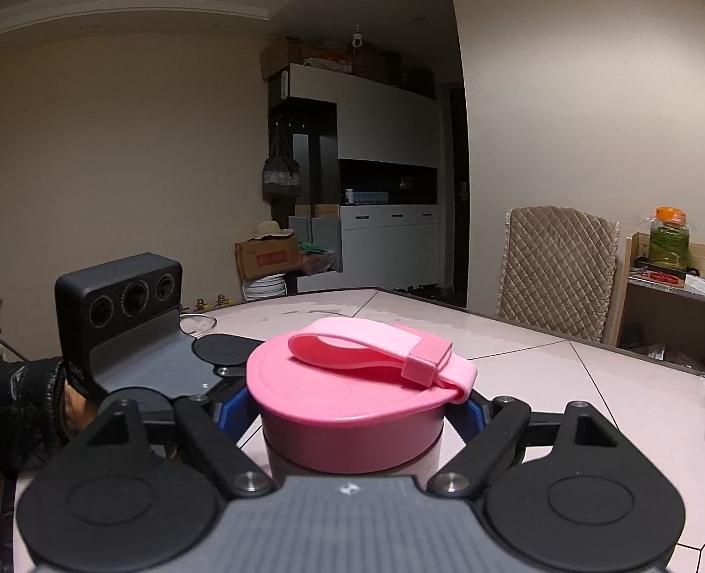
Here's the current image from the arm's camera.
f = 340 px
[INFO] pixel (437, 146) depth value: 299 centimeters
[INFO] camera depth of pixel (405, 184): 305 centimeters
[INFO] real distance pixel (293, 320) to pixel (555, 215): 94 centimeters
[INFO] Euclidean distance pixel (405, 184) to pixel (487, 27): 196 centimeters
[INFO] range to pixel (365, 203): 271 centimeters
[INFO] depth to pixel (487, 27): 111 centimeters
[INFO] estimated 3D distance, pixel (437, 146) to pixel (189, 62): 227 centimeters
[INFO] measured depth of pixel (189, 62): 186 centimeters
